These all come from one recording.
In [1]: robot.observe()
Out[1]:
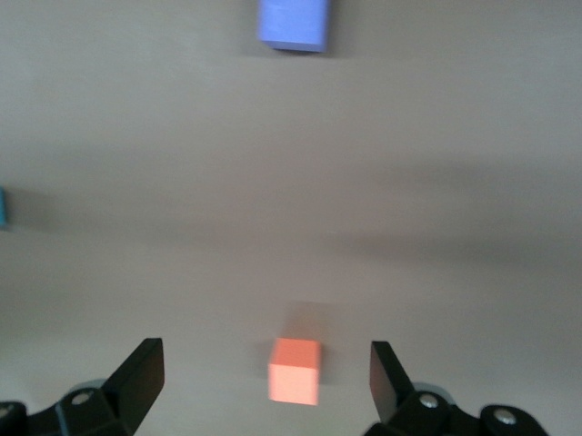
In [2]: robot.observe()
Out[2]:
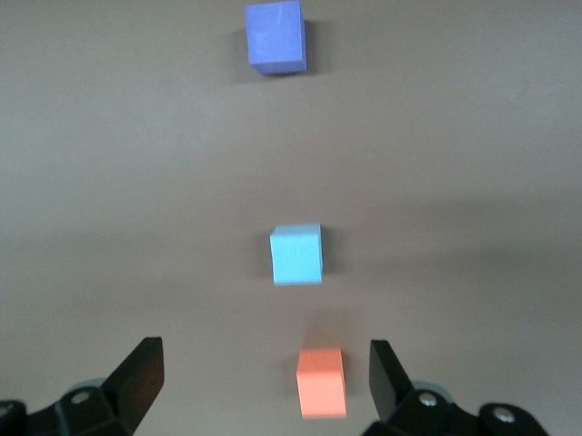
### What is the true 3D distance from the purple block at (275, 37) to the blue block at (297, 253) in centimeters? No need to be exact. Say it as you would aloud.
twenty-four centimetres

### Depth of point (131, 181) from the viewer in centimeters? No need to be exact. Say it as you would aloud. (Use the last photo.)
fifty centimetres

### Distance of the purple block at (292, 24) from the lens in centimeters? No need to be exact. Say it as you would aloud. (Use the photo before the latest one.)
thirty-three centimetres

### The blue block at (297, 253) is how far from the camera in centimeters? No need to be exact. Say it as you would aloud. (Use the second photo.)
forty-two centimetres

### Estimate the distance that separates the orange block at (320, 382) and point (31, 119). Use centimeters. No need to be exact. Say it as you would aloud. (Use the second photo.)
fifty-four centimetres

